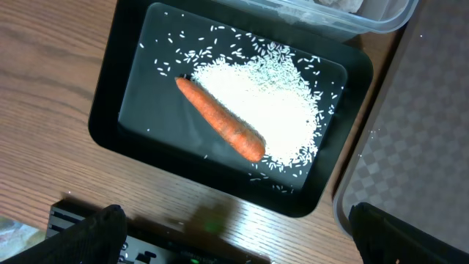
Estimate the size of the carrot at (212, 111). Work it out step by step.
True size ≈ 13.6 cm
Opposite edges: (176, 77), (261, 157)
Apparent size = √((261 − 176)² + (157 − 77)²) = 117 px
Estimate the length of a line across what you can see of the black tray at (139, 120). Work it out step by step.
True size ≈ 27.8 cm
Opposite edges: (105, 53), (344, 140)
Apparent size = √((344 − 105)² + (140 − 53)²) = 254 px
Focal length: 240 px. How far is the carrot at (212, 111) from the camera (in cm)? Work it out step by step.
Distance = focal length × true size ÷ apparent size = 240 × 13.6 ÷ 117 = 27.9 cm
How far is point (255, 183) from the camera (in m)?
0.298
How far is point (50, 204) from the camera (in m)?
0.333
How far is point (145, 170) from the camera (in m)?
0.310
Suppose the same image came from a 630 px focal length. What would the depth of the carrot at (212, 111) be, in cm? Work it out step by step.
Distance = focal length × true size ÷ apparent size = 630 × 13.6 ÷ 117 = 73.2 cm
